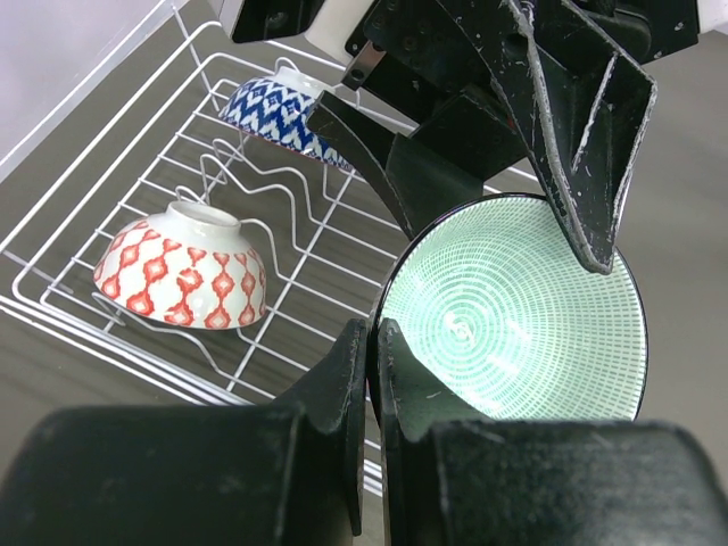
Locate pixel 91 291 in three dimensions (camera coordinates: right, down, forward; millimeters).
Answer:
(-232, 15, 367)

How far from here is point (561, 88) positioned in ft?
0.520

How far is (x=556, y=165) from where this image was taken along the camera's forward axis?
14.8cm

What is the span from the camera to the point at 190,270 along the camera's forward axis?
272 millimetres

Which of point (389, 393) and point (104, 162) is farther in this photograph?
point (104, 162)

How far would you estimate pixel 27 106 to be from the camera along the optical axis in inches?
16.22

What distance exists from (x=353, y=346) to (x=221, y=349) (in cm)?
27.1

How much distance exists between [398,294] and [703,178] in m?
0.485

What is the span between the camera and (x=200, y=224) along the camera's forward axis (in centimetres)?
28.5

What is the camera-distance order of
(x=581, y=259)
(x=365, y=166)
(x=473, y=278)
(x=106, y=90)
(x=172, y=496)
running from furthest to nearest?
(x=106, y=90) → (x=365, y=166) → (x=473, y=278) → (x=581, y=259) → (x=172, y=496)

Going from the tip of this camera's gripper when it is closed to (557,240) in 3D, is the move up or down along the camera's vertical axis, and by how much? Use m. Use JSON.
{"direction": "up", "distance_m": 0.032}

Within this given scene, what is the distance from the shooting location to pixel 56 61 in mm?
419

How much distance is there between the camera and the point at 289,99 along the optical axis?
1.091ft

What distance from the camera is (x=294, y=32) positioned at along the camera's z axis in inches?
7.66

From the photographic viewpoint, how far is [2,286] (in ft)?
1.221

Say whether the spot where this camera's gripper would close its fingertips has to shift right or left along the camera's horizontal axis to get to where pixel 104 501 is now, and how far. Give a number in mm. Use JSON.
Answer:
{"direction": "left", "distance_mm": 19}

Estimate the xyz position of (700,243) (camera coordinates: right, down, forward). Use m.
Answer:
(0.335, -0.030, 0.445)

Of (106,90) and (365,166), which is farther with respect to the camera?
(106,90)

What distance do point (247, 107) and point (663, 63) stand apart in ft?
1.694

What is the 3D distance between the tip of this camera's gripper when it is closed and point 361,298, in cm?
23.3

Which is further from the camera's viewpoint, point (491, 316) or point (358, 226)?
point (358, 226)

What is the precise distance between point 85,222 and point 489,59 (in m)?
0.381

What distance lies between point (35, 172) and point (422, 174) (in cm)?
39.8

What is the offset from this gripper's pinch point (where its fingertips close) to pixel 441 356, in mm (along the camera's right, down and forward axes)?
(29, 15, 34)

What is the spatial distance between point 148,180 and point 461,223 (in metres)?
0.350

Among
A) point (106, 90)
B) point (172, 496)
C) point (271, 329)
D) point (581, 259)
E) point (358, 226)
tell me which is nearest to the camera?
point (172, 496)

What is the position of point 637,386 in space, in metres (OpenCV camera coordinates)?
(0.102, 0.043, 0.167)
